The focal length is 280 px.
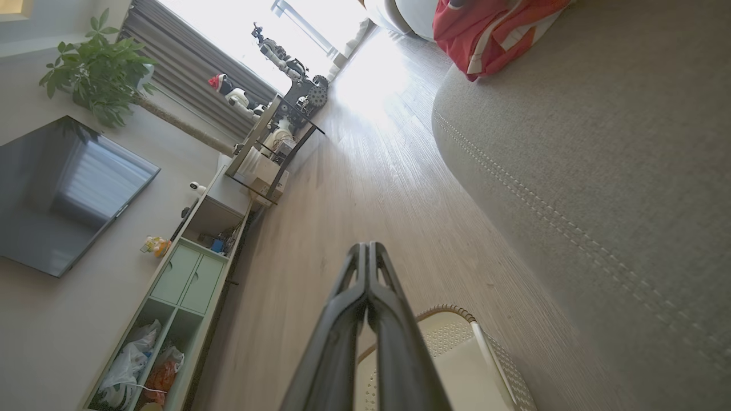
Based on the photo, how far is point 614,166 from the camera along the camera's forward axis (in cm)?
17.2

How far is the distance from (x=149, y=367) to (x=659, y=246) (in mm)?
1860

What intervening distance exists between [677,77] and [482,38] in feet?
0.478

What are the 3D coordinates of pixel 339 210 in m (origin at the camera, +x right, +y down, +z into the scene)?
(-0.120, 0.024, 1.384)

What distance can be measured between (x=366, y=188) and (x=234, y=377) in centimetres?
111.9

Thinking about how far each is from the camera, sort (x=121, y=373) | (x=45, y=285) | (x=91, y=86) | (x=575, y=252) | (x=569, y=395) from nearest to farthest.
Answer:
(x=575, y=252) → (x=569, y=395) → (x=121, y=373) → (x=45, y=285) → (x=91, y=86)

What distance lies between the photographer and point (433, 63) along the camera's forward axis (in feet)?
4.610

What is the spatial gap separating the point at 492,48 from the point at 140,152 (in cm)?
333.0

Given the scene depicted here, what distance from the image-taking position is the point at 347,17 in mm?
3372

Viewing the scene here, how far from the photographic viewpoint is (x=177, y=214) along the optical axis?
8.044 ft

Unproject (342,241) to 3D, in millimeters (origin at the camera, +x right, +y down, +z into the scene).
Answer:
(-92, 151, 1202)

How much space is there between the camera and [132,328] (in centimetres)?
148.9

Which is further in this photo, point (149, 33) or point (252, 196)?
point (149, 33)

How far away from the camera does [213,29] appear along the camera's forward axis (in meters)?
3.330

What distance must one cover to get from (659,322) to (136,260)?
259.9cm

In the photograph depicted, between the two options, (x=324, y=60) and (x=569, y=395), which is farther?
(x=324, y=60)

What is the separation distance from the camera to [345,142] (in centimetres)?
186.5

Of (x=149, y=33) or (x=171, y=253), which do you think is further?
(x=149, y=33)

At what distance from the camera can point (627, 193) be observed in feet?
0.531

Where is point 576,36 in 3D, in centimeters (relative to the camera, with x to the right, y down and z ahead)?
(17.4, -13.8, 22.6)

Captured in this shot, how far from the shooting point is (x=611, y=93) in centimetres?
18.7

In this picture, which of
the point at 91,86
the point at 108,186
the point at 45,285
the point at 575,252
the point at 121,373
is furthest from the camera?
the point at 91,86

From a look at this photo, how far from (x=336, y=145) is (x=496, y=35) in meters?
1.789
